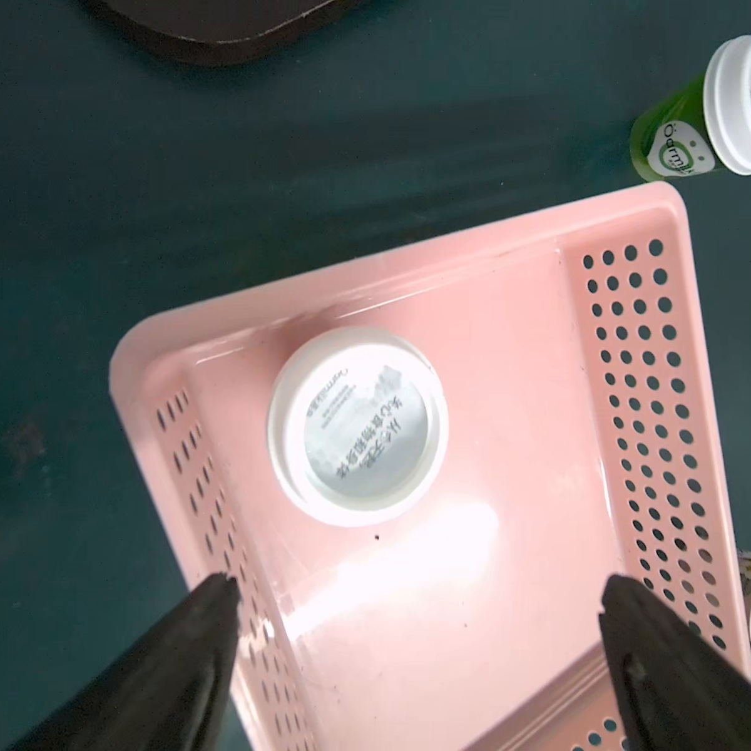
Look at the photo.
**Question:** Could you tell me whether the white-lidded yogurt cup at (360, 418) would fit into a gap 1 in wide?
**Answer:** no

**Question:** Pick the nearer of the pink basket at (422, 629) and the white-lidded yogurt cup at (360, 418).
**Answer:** white-lidded yogurt cup

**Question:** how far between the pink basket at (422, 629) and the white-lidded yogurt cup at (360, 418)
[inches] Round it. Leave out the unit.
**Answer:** 6

